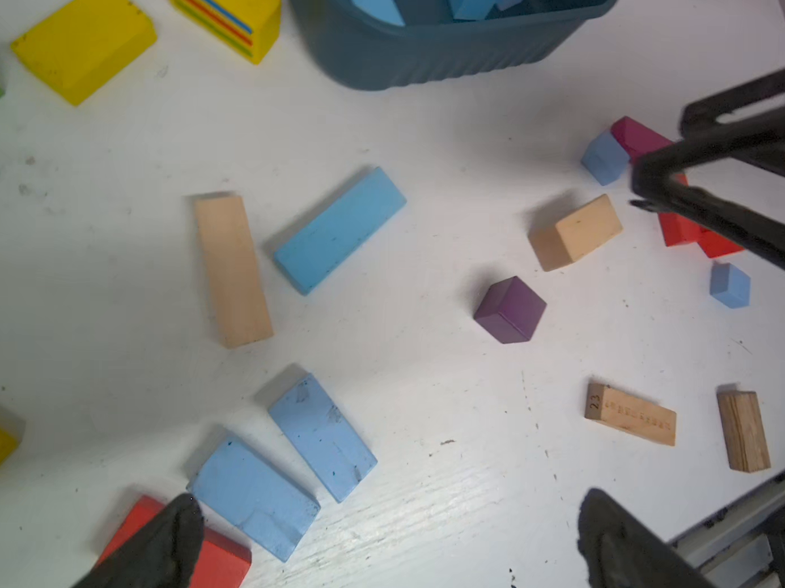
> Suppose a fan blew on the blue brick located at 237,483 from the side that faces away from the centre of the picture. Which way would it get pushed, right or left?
Right.
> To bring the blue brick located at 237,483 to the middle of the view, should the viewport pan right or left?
Left.
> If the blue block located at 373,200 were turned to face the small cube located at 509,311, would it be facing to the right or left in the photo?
Right.
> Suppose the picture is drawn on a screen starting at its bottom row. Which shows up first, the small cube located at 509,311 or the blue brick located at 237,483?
The blue brick.
